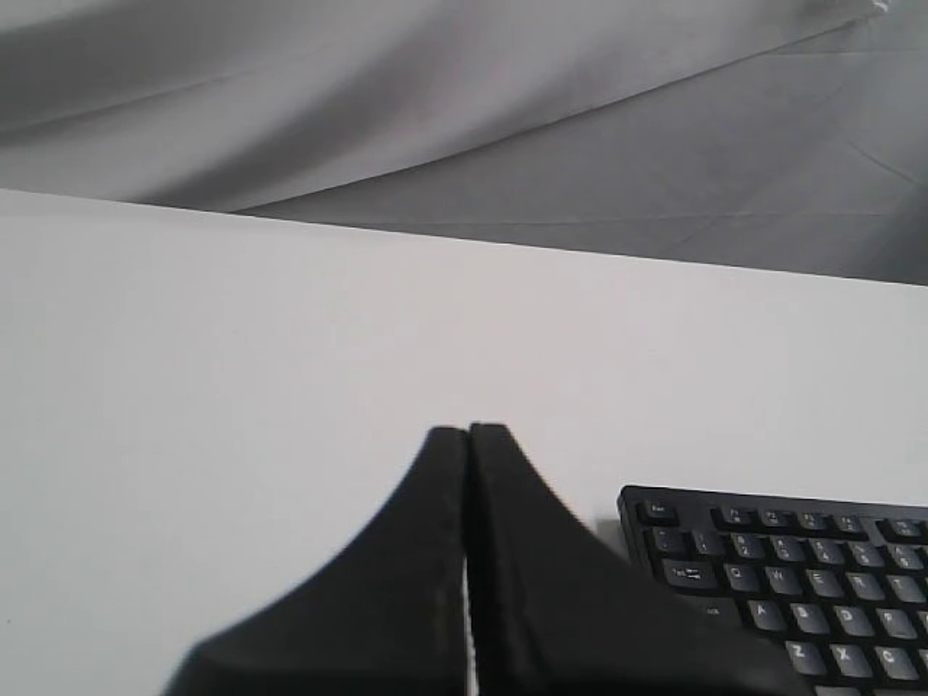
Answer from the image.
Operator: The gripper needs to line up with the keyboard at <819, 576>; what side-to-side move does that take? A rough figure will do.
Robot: 16 cm right or so.
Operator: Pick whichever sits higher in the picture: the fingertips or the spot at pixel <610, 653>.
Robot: The fingertips are higher in the picture.
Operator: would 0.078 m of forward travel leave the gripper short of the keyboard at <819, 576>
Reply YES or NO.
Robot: YES
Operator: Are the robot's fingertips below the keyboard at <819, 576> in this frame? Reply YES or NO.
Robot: NO.
